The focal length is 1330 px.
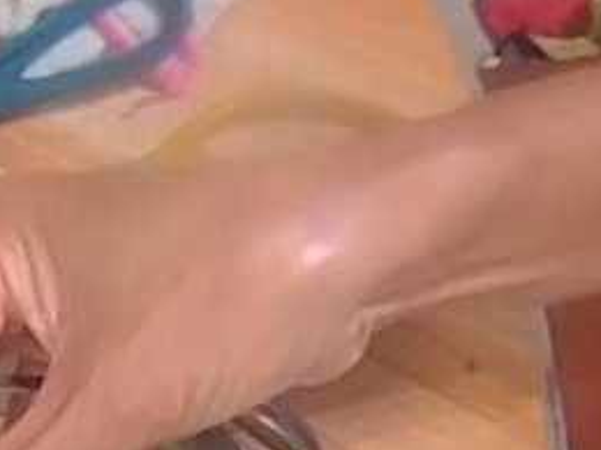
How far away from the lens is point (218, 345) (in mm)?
288

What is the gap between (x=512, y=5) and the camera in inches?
57.39

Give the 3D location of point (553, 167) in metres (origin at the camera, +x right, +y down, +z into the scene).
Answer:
(0.060, -0.014, 0.322)

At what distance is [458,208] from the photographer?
309 mm

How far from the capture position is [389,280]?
307 mm

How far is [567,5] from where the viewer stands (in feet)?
4.753

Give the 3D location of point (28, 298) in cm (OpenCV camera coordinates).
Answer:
(-6.1, 1.7, 29.6)

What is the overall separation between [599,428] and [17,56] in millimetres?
403

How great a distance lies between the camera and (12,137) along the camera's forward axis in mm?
521

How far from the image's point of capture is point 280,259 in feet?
0.968

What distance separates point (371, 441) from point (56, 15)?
205mm

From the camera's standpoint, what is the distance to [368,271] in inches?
11.91

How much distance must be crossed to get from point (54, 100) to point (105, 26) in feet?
0.115

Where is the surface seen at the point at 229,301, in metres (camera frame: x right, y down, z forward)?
(-0.015, 0.017, 0.289)

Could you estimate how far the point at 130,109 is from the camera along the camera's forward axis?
0.527 meters
